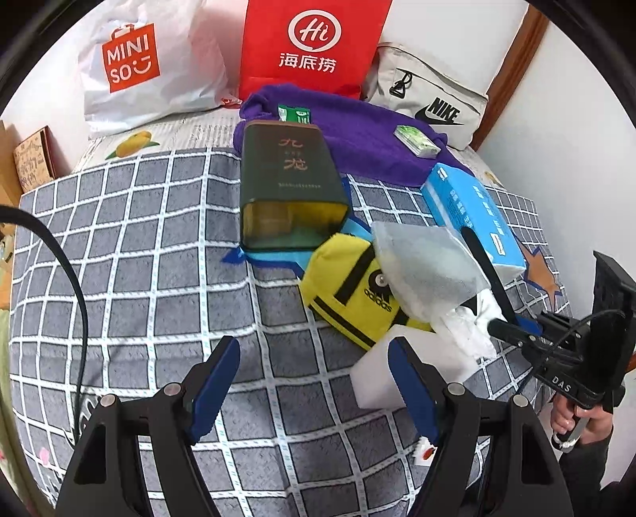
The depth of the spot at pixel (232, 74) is 31 centimetres.
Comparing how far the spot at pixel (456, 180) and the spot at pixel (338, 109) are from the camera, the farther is the spot at pixel (338, 109).
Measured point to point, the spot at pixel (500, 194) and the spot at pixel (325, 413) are 51 centimetres apart.
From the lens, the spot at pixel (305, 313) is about 18 centimetres away.
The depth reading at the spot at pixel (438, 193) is 27 centimetres.
